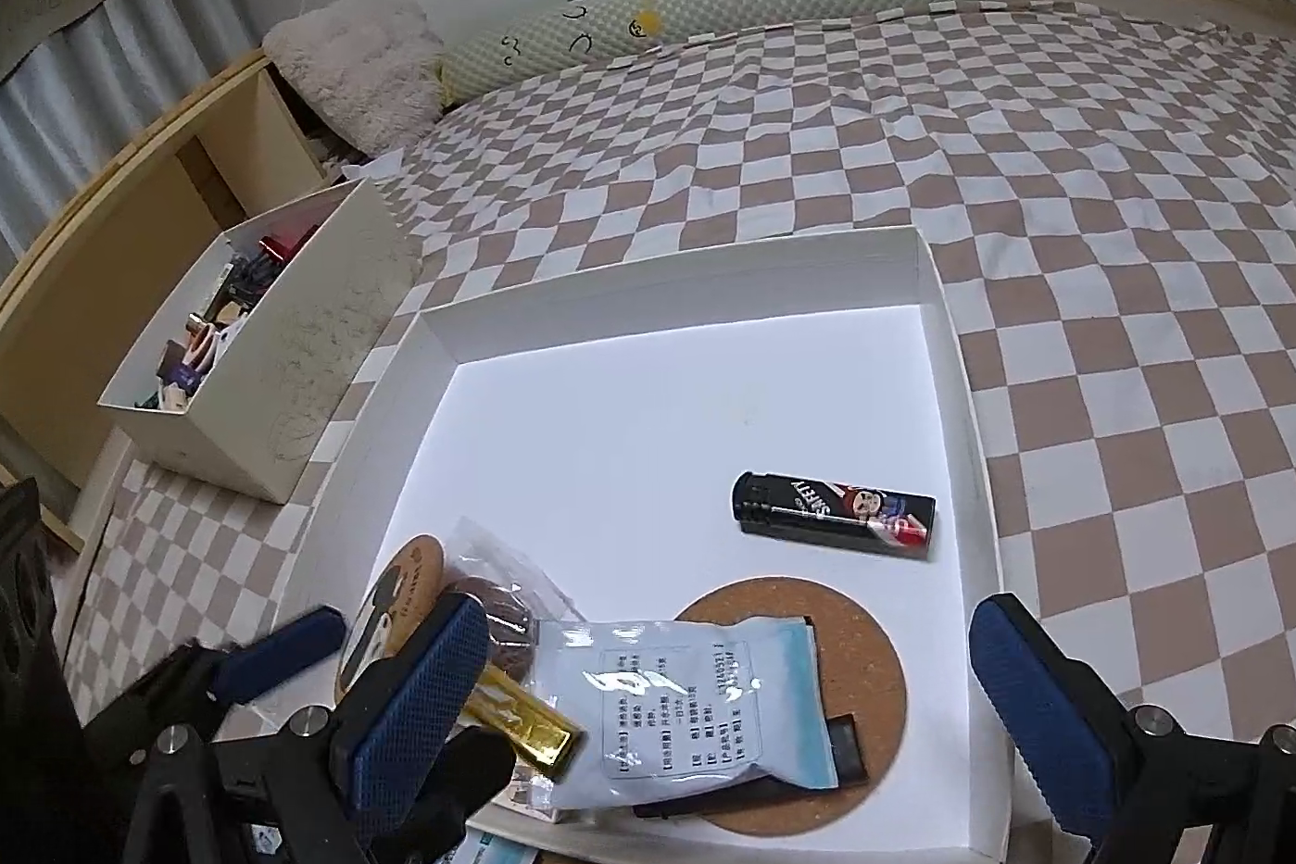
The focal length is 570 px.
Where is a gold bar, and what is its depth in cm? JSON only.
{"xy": [528, 720], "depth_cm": 16.0}
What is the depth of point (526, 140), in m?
0.611
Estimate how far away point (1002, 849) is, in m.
0.105
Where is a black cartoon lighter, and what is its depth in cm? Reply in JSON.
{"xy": [834, 514], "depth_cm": 21.7}
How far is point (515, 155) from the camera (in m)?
0.587
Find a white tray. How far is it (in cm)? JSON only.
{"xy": [671, 281], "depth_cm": 30.1}
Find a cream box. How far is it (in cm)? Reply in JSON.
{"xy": [262, 353], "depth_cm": 30.1}
